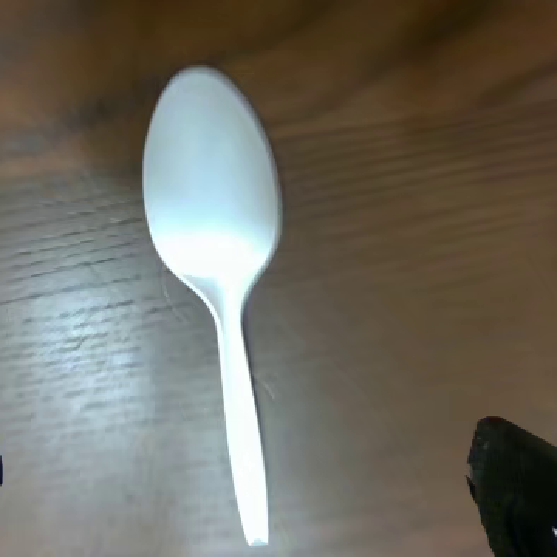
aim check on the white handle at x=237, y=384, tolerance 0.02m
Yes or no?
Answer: No
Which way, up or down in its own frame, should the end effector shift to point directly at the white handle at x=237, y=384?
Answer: The gripper should go down.
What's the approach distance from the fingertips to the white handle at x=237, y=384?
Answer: 6.8cm ahead.
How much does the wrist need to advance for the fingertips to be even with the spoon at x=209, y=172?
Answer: Roughly 6.9cm ahead of the tips.
